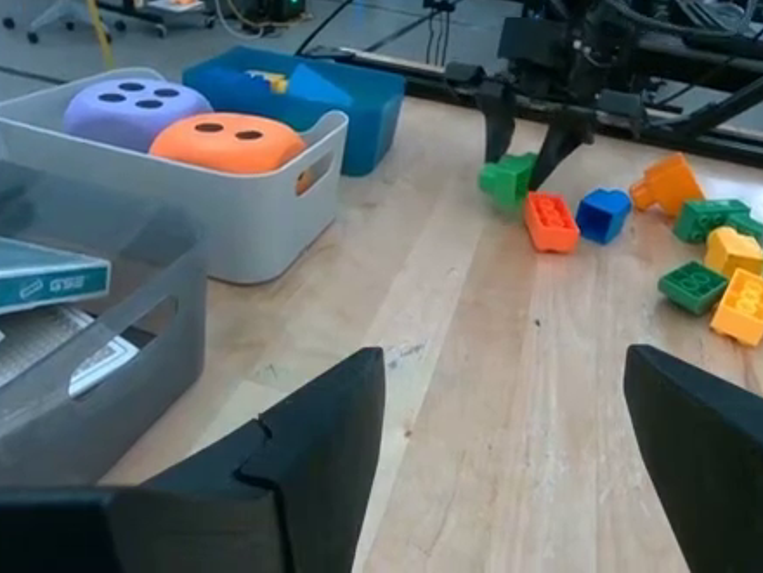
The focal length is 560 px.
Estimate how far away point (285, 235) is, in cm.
36.9
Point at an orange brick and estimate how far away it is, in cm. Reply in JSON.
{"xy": [744, 313], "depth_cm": 38.3}
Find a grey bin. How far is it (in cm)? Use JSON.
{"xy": [32, 436], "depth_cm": 20.2}
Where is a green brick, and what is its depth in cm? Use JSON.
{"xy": [694, 287], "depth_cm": 40.8}
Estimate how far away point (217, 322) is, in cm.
34.1
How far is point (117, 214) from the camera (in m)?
0.300
